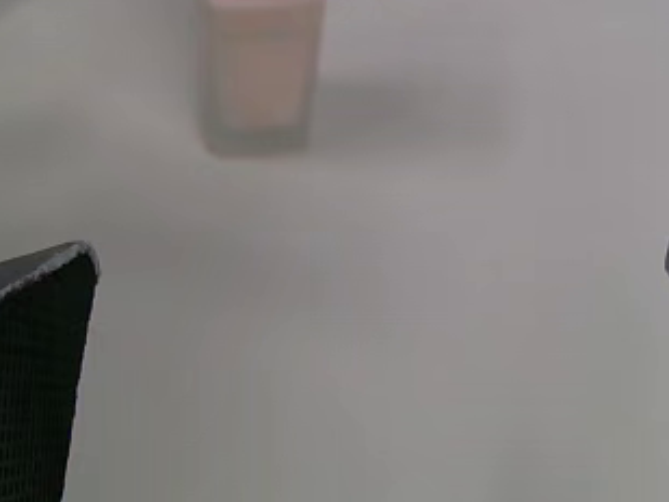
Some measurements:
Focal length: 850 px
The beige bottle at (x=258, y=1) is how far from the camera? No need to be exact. 0.22 m
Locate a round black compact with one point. no round black compact visible
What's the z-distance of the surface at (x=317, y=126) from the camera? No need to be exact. 0.27 m
